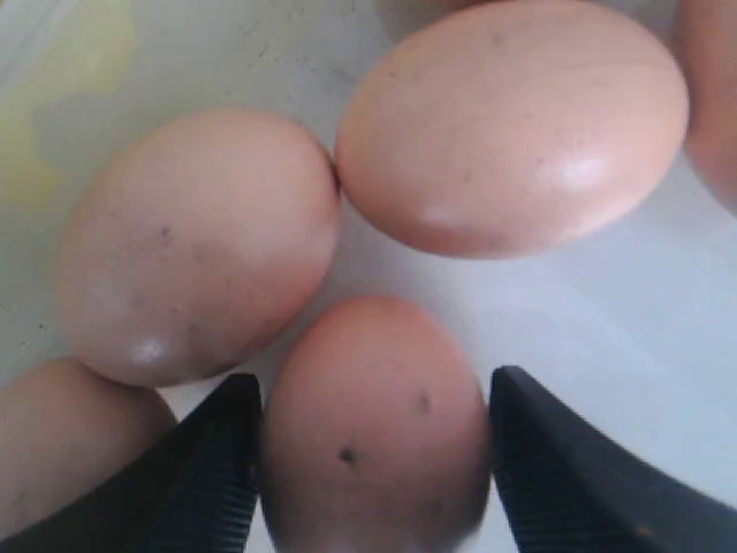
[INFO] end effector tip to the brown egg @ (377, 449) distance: 3.2 cm
